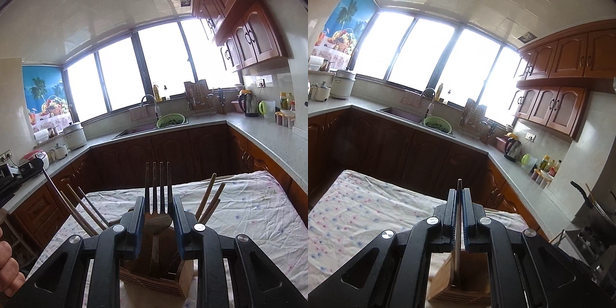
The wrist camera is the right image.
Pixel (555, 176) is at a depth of 3 ft.
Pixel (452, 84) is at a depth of 6 ft.
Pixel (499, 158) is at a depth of 5 ft.
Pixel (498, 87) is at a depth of 6 ft.
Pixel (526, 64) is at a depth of 5 ft.
